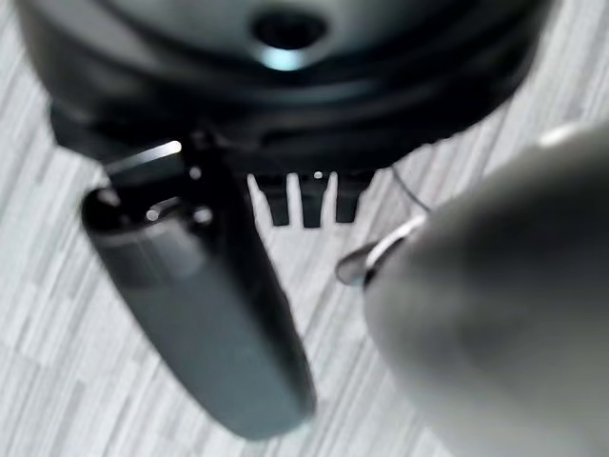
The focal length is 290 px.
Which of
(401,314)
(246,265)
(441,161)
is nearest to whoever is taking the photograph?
(246,265)

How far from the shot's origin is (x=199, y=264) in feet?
0.21

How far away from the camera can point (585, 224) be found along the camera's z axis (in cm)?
9.4

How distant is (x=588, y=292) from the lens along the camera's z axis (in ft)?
0.27

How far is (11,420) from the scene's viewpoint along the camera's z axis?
0.64 meters

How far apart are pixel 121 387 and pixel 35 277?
30.4cm

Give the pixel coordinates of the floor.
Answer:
(86,382)

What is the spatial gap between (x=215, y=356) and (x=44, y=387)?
0.84 m

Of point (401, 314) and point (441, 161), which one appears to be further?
point (441, 161)

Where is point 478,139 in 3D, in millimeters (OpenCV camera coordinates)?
(352, -199, 578)

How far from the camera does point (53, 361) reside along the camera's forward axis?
2.073ft

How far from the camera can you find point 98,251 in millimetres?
62

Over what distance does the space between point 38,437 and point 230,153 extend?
952 mm

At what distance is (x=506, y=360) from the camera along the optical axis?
3.99 inches

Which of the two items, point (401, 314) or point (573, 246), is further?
point (401, 314)

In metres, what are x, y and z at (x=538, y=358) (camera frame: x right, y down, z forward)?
(0.075, 0.038, 0.091)

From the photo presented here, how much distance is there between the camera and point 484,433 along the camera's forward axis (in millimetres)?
115

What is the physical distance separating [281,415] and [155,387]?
65.1 centimetres
